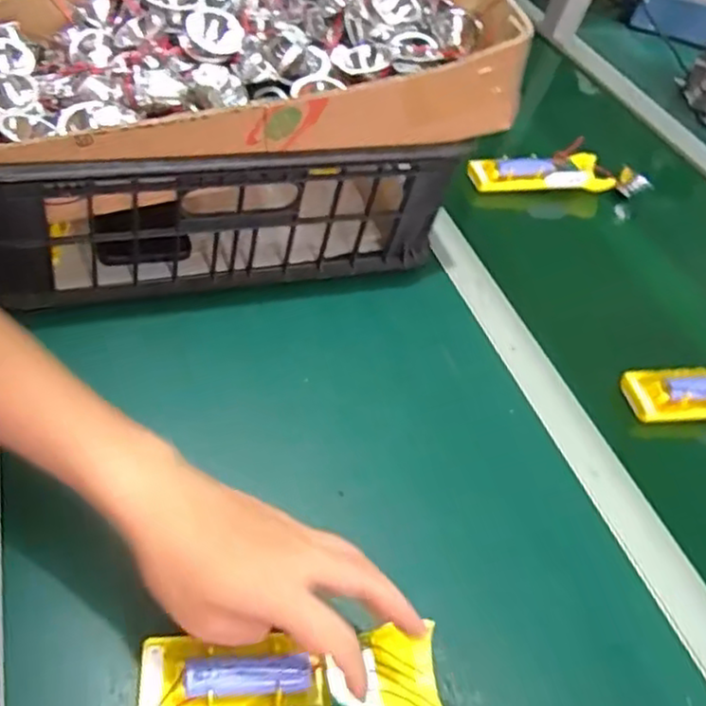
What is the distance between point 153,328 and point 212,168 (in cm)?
14.5

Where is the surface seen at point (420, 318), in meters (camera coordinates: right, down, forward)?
(0.058, -0.031, 0.603)

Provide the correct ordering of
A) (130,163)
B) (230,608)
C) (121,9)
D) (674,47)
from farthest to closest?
(674,47) → (121,9) → (130,163) → (230,608)

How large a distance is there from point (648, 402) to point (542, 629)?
0.221m

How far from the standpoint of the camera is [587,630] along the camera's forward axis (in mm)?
460

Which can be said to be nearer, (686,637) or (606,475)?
(686,637)

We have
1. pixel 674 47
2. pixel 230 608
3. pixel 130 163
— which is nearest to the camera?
pixel 230 608

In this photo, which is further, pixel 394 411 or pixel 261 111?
pixel 394 411

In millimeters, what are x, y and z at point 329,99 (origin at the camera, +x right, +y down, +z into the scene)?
(-17, -180, 466)

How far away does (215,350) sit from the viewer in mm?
542

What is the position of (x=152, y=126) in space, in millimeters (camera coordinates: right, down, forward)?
(-135, -152, 431)

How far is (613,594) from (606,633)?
0.087 feet

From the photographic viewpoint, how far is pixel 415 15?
518mm

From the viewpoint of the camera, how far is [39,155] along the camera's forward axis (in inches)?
16.51

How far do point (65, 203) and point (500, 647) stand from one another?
0.411m

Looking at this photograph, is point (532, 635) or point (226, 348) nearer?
point (532, 635)

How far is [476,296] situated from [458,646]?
30.2cm

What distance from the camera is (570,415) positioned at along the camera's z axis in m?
0.574

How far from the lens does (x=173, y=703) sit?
1.218 ft

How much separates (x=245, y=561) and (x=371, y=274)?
32.7 centimetres

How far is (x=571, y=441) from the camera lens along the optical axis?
55.2 cm

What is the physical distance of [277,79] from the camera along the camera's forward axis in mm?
505

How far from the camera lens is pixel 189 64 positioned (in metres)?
0.510
